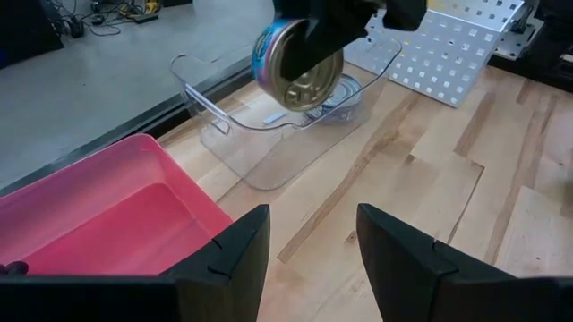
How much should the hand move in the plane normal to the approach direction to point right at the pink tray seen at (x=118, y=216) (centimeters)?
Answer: 19.4 centimeters to the left, then 10.3 centimeters down.
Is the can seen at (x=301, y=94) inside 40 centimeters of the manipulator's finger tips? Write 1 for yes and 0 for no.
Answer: 1
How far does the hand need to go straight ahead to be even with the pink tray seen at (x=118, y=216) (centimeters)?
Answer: 17.4 centimeters.
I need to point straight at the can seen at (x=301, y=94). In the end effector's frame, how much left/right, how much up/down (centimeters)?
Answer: 0.2 centimeters to the right, then 2.1 centimeters up.
